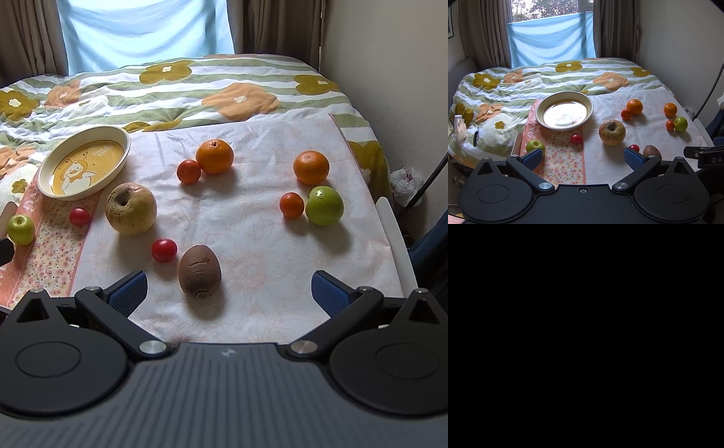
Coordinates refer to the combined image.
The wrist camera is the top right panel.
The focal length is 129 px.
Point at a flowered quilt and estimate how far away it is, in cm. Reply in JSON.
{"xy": [554, 79], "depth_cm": 104.0}
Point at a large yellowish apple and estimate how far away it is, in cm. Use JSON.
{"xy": [612, 132], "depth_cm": 32.3}
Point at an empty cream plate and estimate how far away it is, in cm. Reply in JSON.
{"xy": [539, 110], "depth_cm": 44.4}
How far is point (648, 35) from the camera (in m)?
1.08
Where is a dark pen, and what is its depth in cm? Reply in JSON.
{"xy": [475, 139], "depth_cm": 60.5}
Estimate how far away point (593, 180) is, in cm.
28.7
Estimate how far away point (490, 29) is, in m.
0.91
